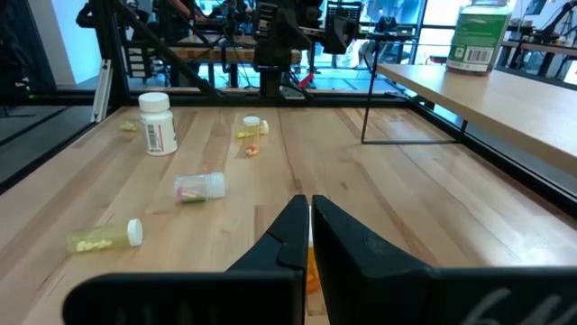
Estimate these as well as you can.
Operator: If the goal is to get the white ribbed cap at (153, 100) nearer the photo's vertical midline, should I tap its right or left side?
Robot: Left.
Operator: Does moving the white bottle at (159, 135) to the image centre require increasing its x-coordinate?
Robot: Yes.
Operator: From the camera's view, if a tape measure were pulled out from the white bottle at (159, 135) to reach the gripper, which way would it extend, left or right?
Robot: Right.
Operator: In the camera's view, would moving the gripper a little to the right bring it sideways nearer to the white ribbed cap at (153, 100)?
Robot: No.
